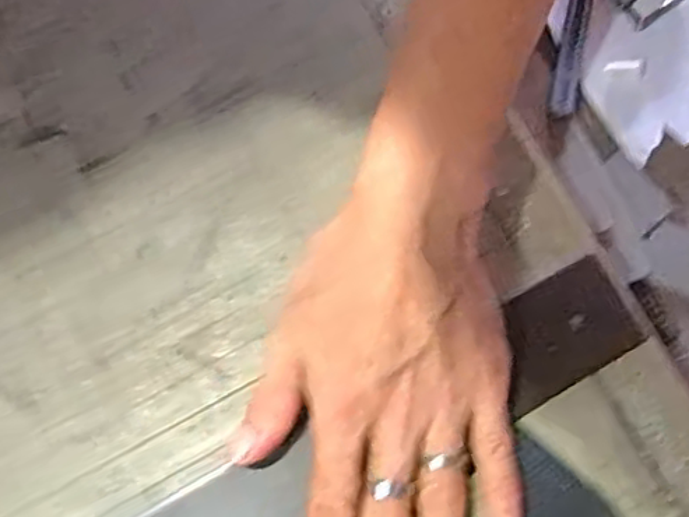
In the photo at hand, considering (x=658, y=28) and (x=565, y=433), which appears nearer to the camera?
(x=565, y=433)

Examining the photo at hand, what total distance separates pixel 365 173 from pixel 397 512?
5.53 inches

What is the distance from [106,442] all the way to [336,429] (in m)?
0.108

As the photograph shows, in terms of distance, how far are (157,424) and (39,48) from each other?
0.648 feet

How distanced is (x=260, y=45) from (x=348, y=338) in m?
0.167

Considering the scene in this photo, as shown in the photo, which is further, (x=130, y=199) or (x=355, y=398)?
(x=130, y=199)

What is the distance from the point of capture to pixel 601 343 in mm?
355

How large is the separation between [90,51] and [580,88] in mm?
250

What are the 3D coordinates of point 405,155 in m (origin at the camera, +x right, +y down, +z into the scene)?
(0.026, -0.041, 0.316)

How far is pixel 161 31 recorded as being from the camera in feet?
1.359

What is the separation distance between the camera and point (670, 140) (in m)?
0.391

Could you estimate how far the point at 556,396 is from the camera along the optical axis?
35.2 cm

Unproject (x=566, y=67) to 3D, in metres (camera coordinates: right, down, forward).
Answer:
(0.118, -0.101, 0.407)

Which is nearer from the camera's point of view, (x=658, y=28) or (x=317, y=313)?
(x=317, y=313)

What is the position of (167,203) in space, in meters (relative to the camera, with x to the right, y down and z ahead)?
(-0.080, -0.026, 0.385)

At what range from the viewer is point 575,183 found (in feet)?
1.261

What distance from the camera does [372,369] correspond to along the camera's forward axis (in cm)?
31.8

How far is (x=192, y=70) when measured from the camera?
1.330 ft

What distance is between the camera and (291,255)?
1.230ft

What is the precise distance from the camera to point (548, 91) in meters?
0.402
